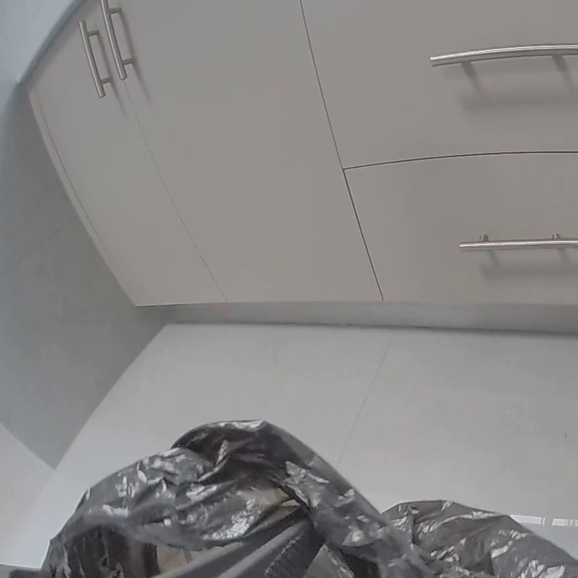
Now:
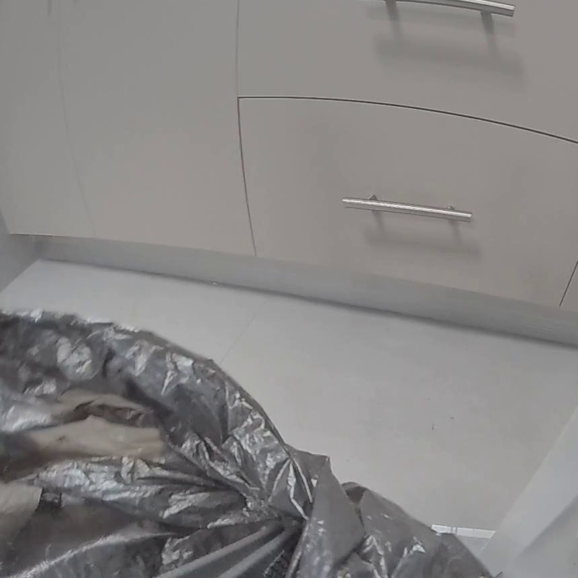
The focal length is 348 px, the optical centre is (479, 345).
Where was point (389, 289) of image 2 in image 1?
[505, 311]
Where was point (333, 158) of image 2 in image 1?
[443, 208]
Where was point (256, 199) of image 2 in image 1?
[377, 253]
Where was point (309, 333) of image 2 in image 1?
[440, 361]
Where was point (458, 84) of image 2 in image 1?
[545, 124]
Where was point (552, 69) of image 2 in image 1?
out of view
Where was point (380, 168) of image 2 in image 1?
[487, 211]
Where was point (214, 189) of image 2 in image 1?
[336, 250]
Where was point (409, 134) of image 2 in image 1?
[508, 177]
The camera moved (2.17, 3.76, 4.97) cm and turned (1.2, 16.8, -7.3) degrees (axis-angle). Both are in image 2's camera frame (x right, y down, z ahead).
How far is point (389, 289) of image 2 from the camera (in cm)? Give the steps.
Match in image 1: (505, 311)
Lens distortion: small
With the camera's turn undone = (505, 311) rotated by (-1.2, -16.8, 7.3) degrees = (406, 315)
Parallax in y = 315 − 289 = 26 px
Pixels from centre = 315 − 345 = -30 px
Depth = (focal length × move down − pixels from centre × move ahead) / parallax = (348 × 3.76 − (-30) × 4.97) / 26 = (1308.48 − (-149.1)) / 26 = 1457.58 / 26 = 56.1 cm
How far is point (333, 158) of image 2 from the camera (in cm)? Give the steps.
Match in image 1: (443, 208)
Lens distortion: too large to triangulate
Depth by eye ≈ 36.2 cm
